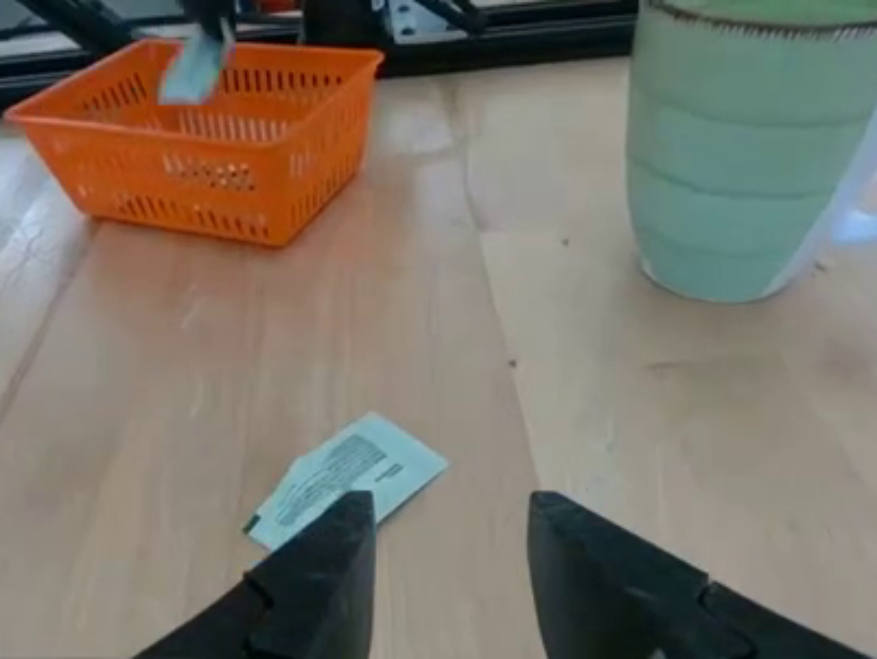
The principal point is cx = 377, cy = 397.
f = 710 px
1. If the gripper's fingertips are the origin and the axes are the camera's (x right, y down, z forward), what are the loose packet's coordinates in centimeters?
-2.0, 0.6, 11.2
